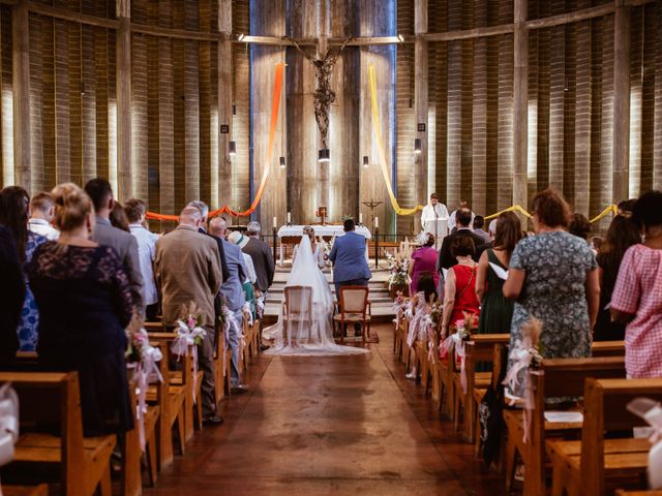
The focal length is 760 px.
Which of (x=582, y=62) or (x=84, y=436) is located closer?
(x=84, y=436)

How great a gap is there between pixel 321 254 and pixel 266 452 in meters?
5.92

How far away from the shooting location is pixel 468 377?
4.76 metres

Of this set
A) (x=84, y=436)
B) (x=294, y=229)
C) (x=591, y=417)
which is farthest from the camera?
(x=294, y=229)

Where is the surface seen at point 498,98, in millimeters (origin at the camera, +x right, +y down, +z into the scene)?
(3442, -3080, 15617)

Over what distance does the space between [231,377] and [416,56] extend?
10789 millimetres

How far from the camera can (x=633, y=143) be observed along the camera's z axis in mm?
13781

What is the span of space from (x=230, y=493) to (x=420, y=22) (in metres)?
13.3

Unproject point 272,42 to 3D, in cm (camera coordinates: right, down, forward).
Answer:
(-124, -434, 1602)

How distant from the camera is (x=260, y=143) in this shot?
16344 millimetres

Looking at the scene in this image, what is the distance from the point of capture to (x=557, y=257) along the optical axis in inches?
141

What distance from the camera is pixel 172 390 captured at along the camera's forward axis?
15.6ft

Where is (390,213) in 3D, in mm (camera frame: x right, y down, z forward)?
(1278, -744, 16281)

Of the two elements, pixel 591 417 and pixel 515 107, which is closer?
pixel 591 417

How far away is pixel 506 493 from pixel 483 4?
13394mm

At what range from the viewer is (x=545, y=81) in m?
15.2

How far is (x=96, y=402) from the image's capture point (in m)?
3.22

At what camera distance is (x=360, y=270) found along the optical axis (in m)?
8.96

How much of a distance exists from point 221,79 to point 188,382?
11506 millimetres

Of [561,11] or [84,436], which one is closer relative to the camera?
[84,436]

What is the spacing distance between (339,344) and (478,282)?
437 centimetres

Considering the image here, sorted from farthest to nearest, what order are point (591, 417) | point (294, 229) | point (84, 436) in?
1. point (294, 229)
2. point (84, 436)
3. point (591, 417)

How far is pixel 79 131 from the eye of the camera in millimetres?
14789
